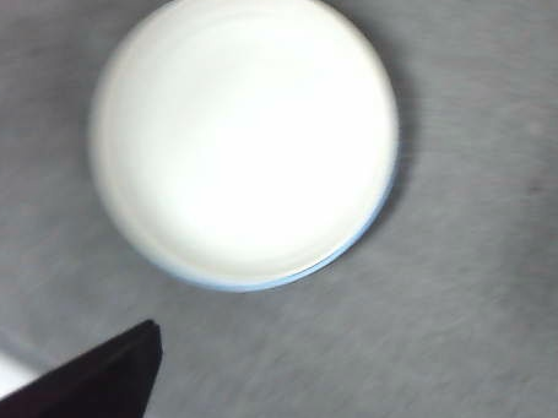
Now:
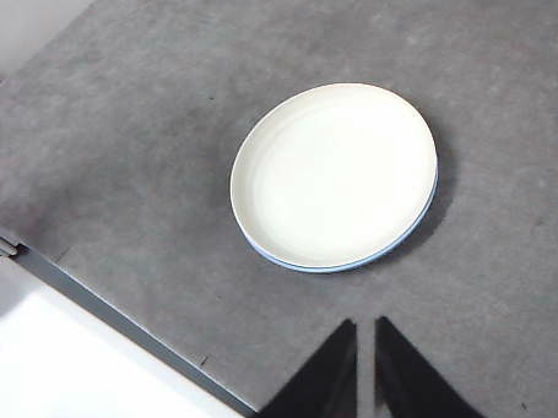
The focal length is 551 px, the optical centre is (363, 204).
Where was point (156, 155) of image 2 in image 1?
out of view
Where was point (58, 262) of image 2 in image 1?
out of view
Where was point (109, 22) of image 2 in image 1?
out of view
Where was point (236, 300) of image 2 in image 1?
[144, 321]
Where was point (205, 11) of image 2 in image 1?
out of view
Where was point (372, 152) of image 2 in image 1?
[298, 91]
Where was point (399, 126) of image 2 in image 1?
[333, 52]
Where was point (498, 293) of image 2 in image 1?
[487, 293]
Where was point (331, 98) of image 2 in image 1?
[226, 3]
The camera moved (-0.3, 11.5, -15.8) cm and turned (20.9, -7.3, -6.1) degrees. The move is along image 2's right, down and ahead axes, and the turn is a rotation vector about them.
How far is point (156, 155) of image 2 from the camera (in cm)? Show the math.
Same point in image 1: out of view, so can't triangulate
Depth ≈ 63.2 cm
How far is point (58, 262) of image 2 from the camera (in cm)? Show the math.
Same point in image 1: out of view, so can't triangulate
Depth ≈ 57.9 cm
